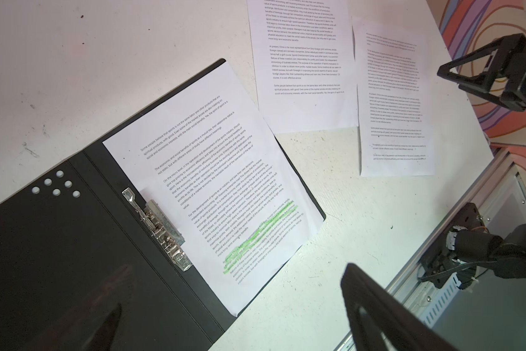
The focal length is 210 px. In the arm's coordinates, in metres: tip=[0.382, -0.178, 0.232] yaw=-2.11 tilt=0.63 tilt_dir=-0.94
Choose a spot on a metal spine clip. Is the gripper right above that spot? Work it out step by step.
Metal spine clip: pixel (164, 232)
Where the gripper would land: (189, 215)
Offset right in the picture: about -0.033 m
Offset up in the picture: about -0.020 m
Picture right, in the arm's axes = (cos(yaw), sin(yaw)) = (cos(-2.11), sin(-2.11)) = (-0.513, -0.858)
Picture up, in the arm's axes = (-sin(yaw), cos(yaw)) = (0.858, -0.513)
Move = offset right * picture right + offset up * picture up = -0.033 * (-0.513, -0.858) + (-0.020) * (0.858, -0.513) = (0.000, 0.039) m
New position = tip + move = (0.382, -0.178) + (0.000, 0.039) = (0.382, -0.139) m
Length of the move = sqrt(0.000^2 + 0.039^2) = 0.039 m
Lined up (within 0.02 m)? 0.039 >= 0.02, so no
